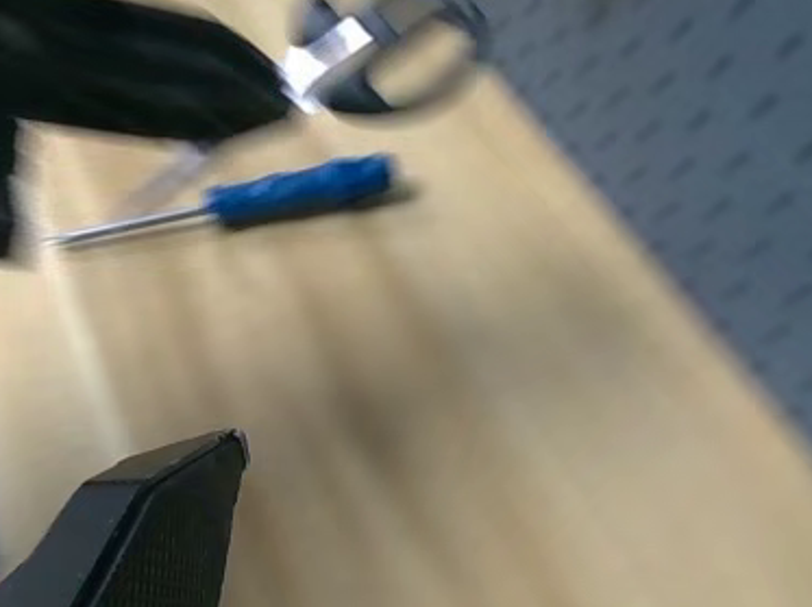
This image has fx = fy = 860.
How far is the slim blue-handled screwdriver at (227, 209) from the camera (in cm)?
38.8
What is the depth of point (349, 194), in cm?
39.6
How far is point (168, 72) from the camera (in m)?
0.253
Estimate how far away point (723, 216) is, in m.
0.332
